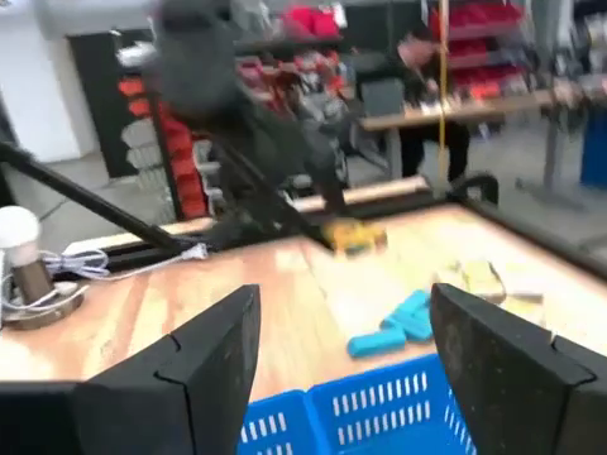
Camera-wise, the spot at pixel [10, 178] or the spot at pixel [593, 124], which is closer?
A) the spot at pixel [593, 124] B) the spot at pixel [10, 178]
B) the spot at pixel [10, 178]
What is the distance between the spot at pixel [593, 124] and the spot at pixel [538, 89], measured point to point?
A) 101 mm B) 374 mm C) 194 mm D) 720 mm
D) 720 mm
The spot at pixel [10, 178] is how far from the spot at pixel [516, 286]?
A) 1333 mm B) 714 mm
B) 714 mm
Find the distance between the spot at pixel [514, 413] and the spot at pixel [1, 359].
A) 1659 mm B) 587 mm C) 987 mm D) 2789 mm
B) 587 mm
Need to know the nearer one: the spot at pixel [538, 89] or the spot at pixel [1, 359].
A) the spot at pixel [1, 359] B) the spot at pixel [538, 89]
A) the spot at pixel [1, 359]
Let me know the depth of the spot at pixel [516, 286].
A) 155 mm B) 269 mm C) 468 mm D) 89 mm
C) 468 mm
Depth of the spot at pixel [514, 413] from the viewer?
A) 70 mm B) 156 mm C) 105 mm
A) 70 mm
